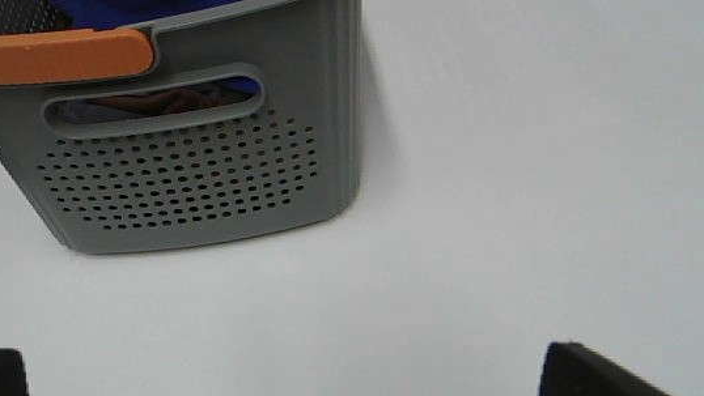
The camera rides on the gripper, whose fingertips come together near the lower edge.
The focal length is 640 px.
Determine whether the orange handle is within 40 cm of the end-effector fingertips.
Yes.
